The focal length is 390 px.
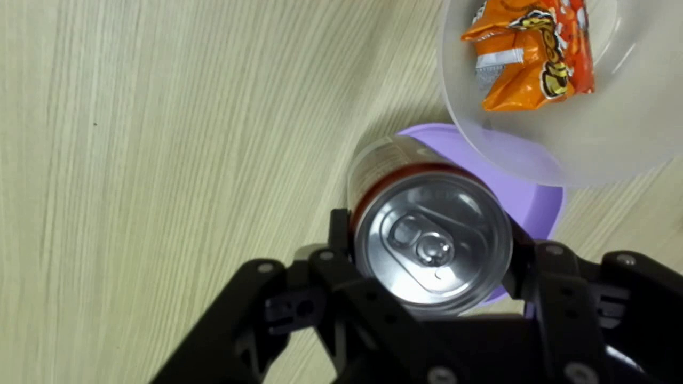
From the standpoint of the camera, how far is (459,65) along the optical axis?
27.2 cm

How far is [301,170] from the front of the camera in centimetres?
36.4

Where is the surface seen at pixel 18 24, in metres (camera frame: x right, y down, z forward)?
(-0.263, -0.131, 0.313)

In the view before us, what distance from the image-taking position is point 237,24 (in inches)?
12.22

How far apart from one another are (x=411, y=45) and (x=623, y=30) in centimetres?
16.5

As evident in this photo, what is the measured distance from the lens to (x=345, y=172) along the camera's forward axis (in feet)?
1.196

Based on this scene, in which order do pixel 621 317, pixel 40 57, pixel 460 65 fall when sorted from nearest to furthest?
pixel 621 317 < pixel 460 65 < pixel 40 57

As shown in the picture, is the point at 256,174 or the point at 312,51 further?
the point at 256,174

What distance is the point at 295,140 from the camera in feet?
1.154

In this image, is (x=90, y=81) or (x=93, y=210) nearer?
(x=90, y=81)

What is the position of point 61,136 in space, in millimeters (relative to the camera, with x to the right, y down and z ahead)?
(-258, -47, 354)

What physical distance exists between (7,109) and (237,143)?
20.2 cm

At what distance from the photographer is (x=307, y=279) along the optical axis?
0.118 meters

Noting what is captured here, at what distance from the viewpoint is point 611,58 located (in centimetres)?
31.5

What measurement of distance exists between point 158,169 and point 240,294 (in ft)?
1.003

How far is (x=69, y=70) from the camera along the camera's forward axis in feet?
1.077

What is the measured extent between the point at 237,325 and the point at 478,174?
0.311 metres

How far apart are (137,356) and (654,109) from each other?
23.05 inches

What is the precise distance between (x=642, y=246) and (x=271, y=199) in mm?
375

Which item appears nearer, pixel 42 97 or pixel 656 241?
pixel 42 97

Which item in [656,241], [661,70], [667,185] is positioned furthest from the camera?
[656,241]

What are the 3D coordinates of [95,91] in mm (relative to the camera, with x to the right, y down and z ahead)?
(-215, -83, 336)

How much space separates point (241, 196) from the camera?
14.89 inches
